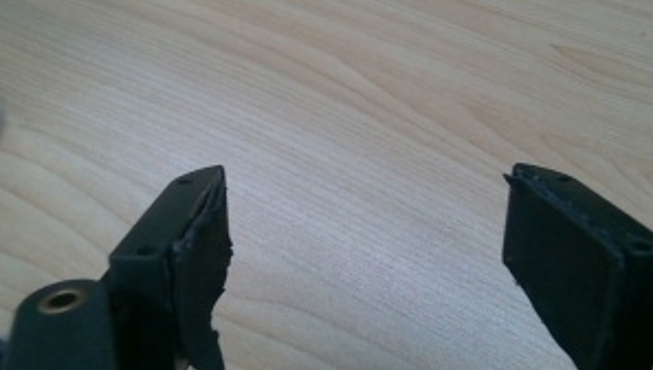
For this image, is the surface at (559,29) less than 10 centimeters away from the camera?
No.
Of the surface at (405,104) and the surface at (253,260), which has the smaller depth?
surface at (253,260)
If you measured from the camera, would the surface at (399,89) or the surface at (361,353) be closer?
surface at (361,353)
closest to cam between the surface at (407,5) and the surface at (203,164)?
surface at (203,164)
